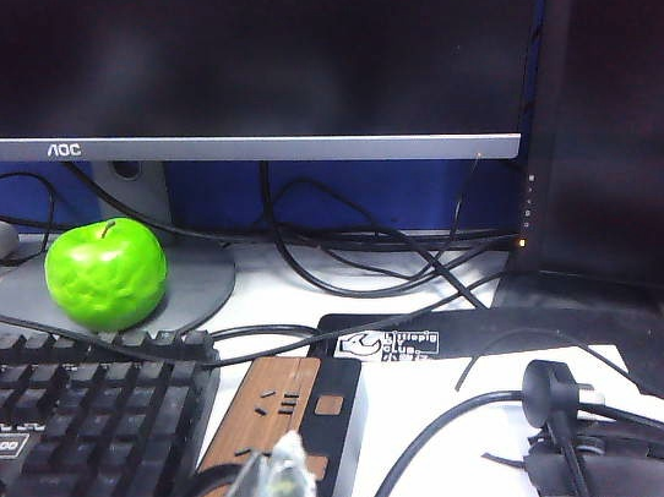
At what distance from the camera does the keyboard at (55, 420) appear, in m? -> 0.292 m from the camera.
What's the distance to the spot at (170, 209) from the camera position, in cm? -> Looks like 50.9 cm.
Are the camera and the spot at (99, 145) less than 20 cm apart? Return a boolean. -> False
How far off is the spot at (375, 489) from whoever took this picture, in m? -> About 0.293 m from the camera.
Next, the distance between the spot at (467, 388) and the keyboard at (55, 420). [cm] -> Best guess: 23.8 cm.
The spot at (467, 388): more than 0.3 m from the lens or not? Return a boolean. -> True
